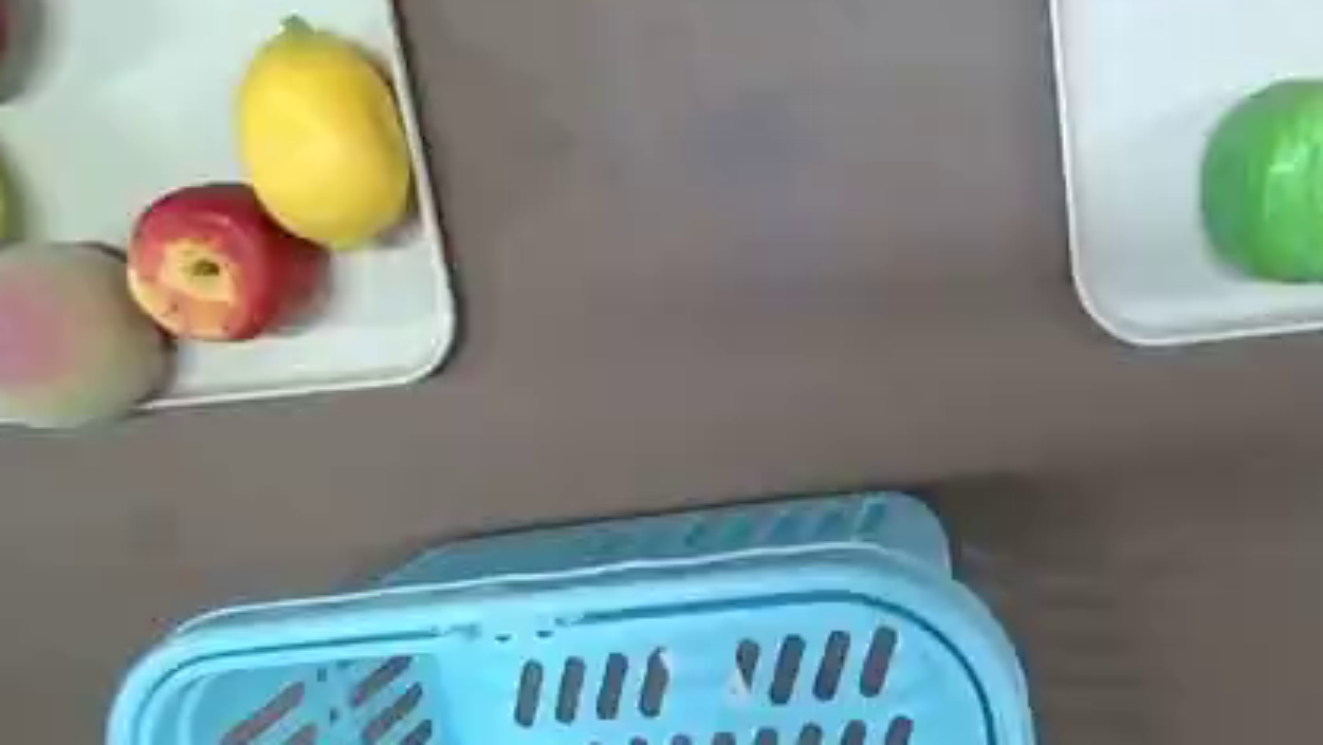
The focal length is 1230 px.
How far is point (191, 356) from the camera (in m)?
0.570
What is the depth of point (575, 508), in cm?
57.1
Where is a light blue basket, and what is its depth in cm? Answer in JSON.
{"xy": [734, 737], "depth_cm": 59.5}
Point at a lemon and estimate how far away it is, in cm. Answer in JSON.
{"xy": [318, 118], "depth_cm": 47.1}
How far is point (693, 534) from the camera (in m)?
0.521
